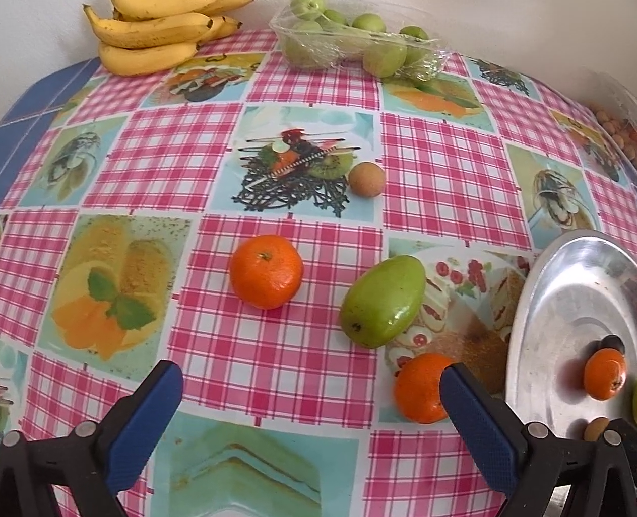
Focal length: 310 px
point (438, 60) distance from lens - 24.3cm.
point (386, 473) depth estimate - 13.6cm.
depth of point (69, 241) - 19.4cm.
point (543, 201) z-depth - 22.2cm.
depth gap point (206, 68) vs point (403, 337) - 12.7cm.
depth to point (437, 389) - 13.1cm.
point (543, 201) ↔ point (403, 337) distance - 18.9cm.
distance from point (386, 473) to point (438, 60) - 34.2cm.
